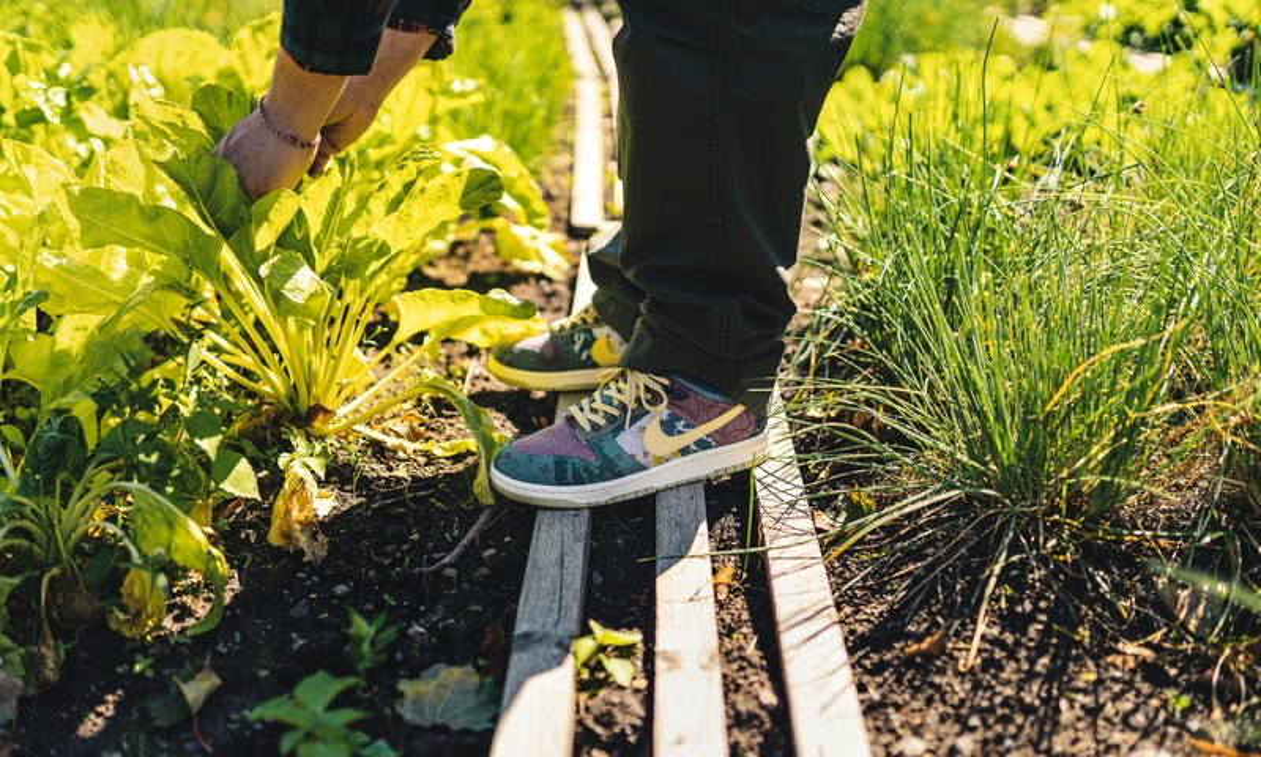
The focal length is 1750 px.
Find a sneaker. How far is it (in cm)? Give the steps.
Pixel: (629, 445)
Endpoints: (491, 473), (765, 420)
Size in pixels = sqrt((765 - 491)**2 + (473 - 420)**2) = 279 px
True size ~ 29.4 cm
Depth = focal length * true size / size in pixels = 1750 * 29.4 / 279 = 184.4 cm
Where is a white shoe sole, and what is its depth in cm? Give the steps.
Pixel: (639, 480)
Endpoints: (500, 492), (768, 451)
Size in pixels = sqrt((768 - 500)**2 + (492 - 451)**2) = 271 px
True size ~ 28.5 cm
Depth = focal length * true size / size in pixels = 1750 * 28.5 / 271 = 184.0 cm
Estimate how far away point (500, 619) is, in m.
1.66
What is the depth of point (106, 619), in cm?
162.5
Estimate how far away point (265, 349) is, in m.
1.85
